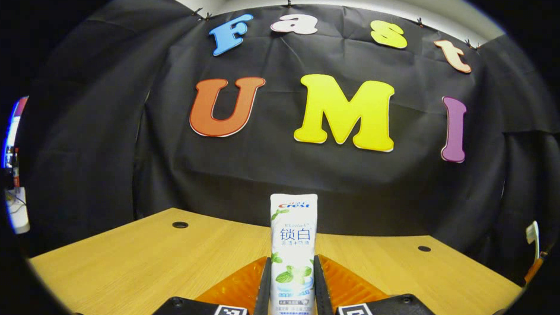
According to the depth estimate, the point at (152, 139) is 64.9 cm from the camera.
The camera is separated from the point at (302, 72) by 65.7 cm.
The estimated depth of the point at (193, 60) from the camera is 71.0 cm.
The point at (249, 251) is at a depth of 40.4 cm.
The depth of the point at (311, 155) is 60.7 cm.
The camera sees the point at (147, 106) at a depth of 65.5 cm.
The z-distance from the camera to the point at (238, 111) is 67.2 cm.
